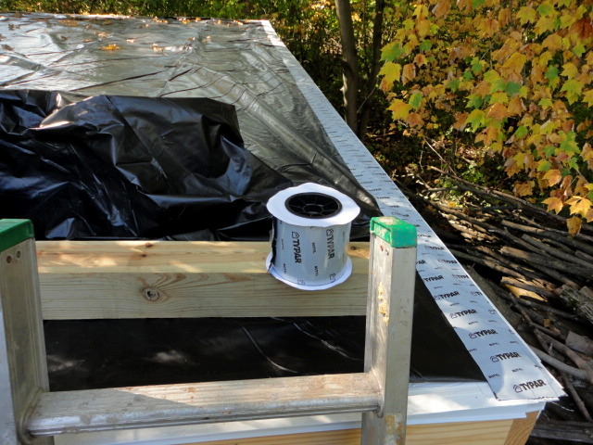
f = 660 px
Q1. distance from camera to the green ladder cap near [394, 231]? Answer in a sentence.
A1. The range from the camera to the green ladder cap near [394, 231] is 824mm.

Q2. The spot at [99, 120]: less than 2000mm from camera?
A2. Yes

Q3. What is the distance between the spot at [58, 289] and the green ladder cap near [394, 231], measured point to point? Answer in a sentence.
A3. The actual distance between the spot at [58, 289] and the green ladder cap near [394, 231] is close to 573mm.

Q4. I need the actual distance from the tape roll spool near [310, 236] to the spot at [144, 212], not the on-screen one. Answer in a sentence.
A4. The spot at [144, 212] lies at a distance from the tape roll spool near [310, 236] of about 360mm.

Q5. Looking at this photo, what's the depth of the tape roll spool? Answer in a sentence.
A5. Looking through the camera, the tape roll spool is about 1055mm away.

Q6. the spot at [144, 212] vs the spot at [113, 350], which is further away
Answer in a sentence.
A6. Of the spot at [144, 212] and the spot at [113, 350], the more distant from the viewpoint is the spot at [144, 212].

Q7. What's the depth to the spot at [58, 289]? Tell me briefly.
A7. The spot at [58, 289] appears at a camera distance of 1067mm.

